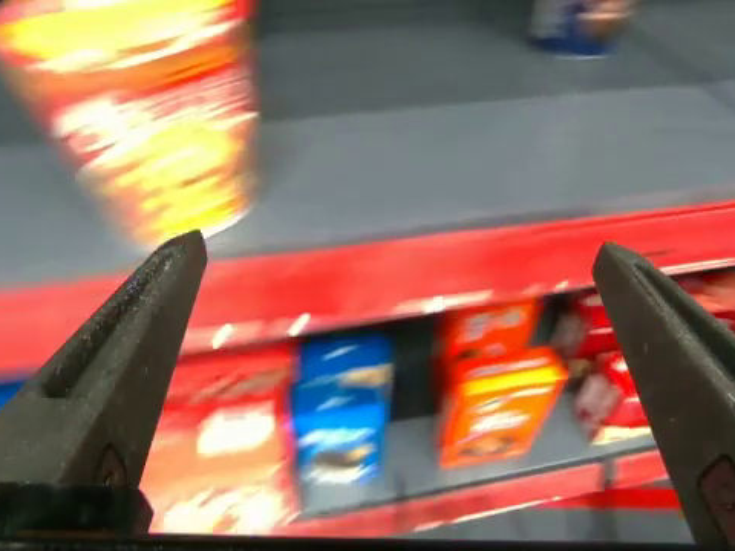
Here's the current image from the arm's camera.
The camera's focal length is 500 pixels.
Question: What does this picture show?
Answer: A blurry view between two dark gripper fingers of grey shelves with red front edges, holding brightly coloured packages.

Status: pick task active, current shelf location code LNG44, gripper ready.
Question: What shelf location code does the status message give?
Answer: The shelf location code is LNG44.

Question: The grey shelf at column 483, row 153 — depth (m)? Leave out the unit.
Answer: 0.324

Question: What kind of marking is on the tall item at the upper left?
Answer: Blurry red, yellow and white bands

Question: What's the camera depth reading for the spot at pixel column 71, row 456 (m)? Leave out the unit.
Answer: 0.068

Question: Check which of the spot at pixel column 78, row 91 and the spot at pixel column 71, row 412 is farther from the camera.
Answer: spot at pixel column 78, row 91

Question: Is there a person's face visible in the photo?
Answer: No, there is no face in view.

